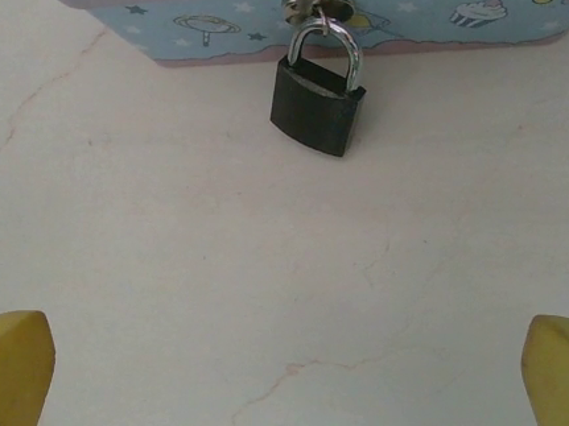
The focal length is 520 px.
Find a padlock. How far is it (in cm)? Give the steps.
Pixel: (314, 102)
Opposite edges: (277, 67), (363, 95)
Span in pixels = √((363 − 277)² + (95 − 67)²) = 90 px
Actual span ≈ 3.2 cm
Depth = focal length × actual span ÷ span in pixels = 520 × 3.2 ÷ 90 = 18.5 cm
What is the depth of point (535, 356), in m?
0.09
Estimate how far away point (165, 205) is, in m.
0.21
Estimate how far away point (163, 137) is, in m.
0.22
